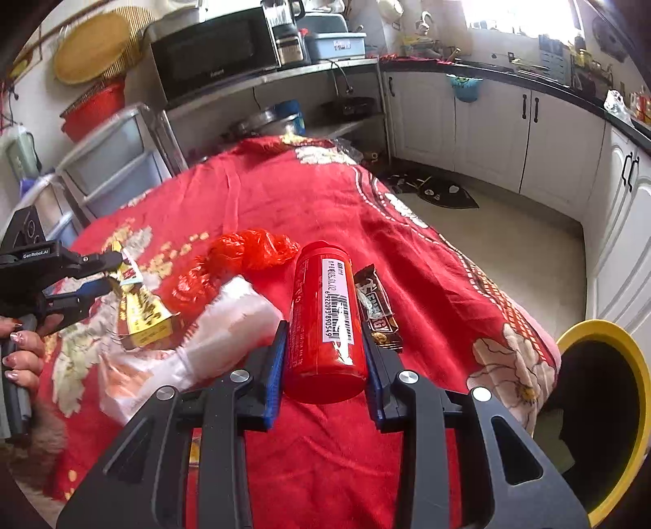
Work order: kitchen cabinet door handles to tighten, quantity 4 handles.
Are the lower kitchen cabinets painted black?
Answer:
No, they're white.
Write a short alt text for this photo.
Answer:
A gripper reaches over a table with a floral cloth, wrappers and plastic bags in a home kitchen.
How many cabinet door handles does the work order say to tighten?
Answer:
The work order says to tighten 4 handles.
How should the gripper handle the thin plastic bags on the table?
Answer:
Pinch gently and lift slowly to avoid tearing.
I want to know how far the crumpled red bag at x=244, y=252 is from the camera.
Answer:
Depth: 220 millimeters.
